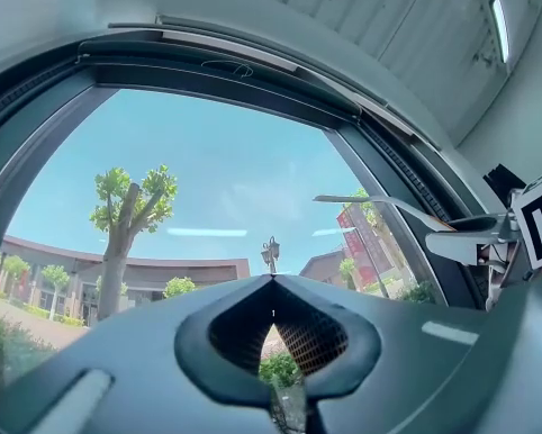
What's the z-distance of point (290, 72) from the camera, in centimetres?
88.3
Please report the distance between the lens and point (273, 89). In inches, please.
13.5
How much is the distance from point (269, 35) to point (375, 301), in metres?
1.285
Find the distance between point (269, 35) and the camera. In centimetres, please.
69.0
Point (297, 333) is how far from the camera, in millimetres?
88
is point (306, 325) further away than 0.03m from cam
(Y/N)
Y
